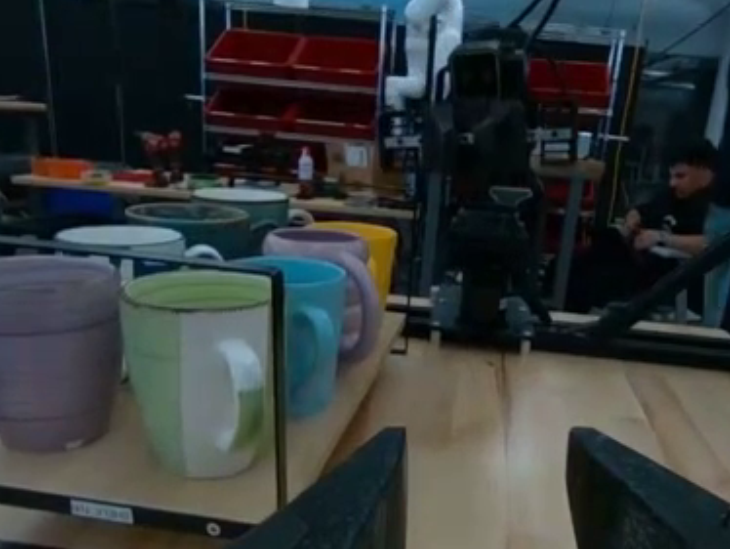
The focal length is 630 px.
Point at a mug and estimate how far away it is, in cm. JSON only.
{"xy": [196, 317], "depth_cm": 30.8}
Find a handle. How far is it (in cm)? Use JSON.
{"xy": [239, 434], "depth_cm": 33.3}
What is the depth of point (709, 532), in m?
0.069
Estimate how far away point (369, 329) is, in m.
0.491
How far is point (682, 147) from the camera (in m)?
3.140
